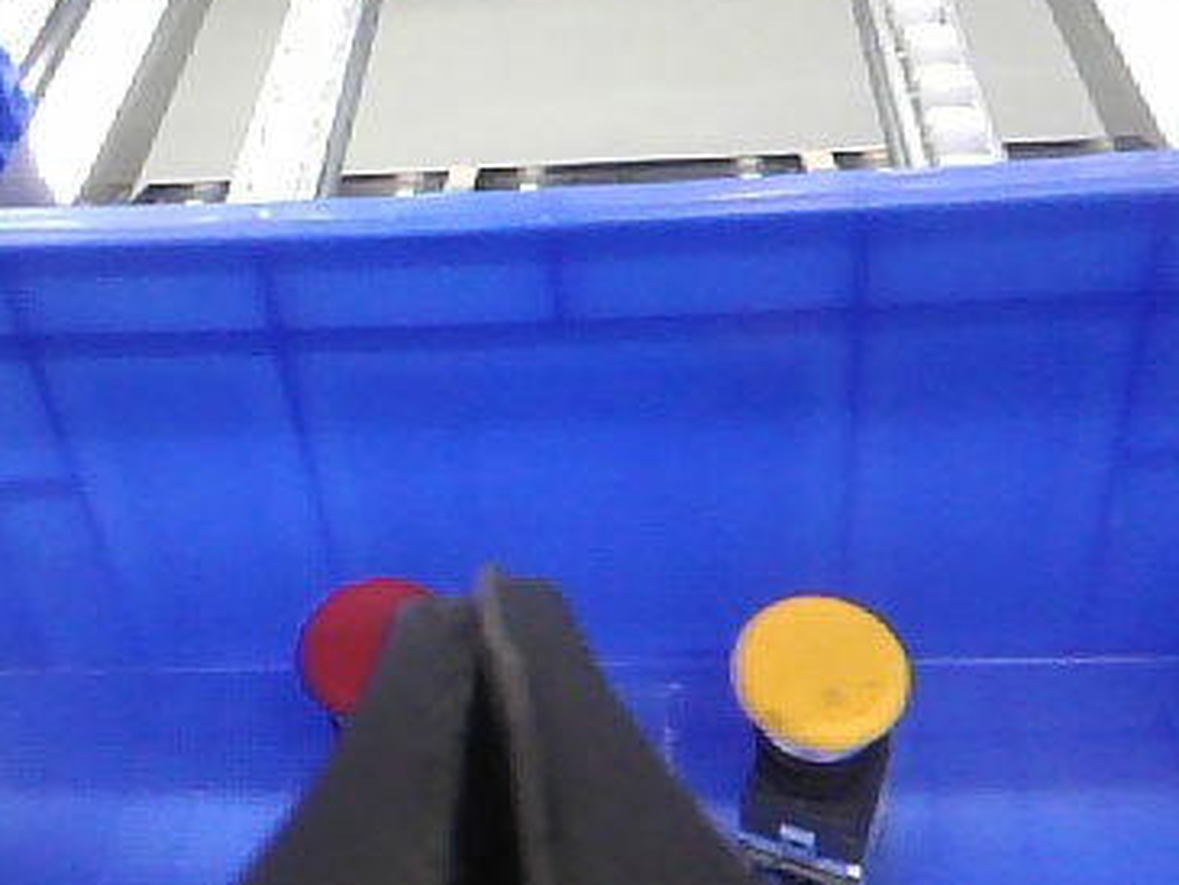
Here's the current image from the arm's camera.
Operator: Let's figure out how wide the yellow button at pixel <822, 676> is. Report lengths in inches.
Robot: roughly 1.5 in
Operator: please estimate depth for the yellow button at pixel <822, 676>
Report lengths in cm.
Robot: The yellow button at pixel <822, 676> sits about 35.8 cm away.
